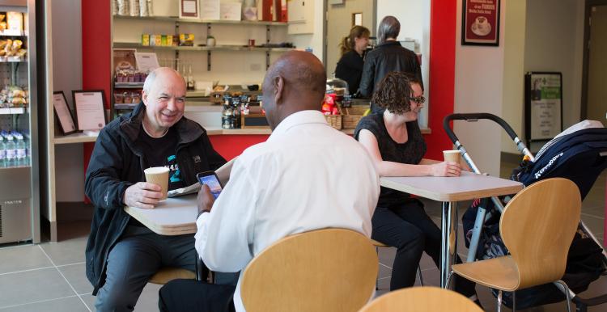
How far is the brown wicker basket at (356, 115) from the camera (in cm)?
593.4
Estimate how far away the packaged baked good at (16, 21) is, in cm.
500.4
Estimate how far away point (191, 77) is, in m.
8.96
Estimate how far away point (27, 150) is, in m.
5.16
